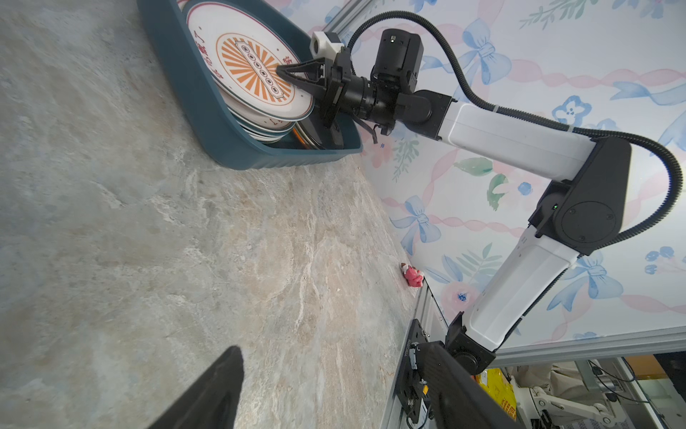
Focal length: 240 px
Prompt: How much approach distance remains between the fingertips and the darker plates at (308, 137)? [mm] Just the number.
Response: 365

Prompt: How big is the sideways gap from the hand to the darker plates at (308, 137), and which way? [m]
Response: 0.051 to the left

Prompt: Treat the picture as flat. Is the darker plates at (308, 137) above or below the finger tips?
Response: above

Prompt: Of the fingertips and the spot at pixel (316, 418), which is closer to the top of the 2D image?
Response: the fingertips

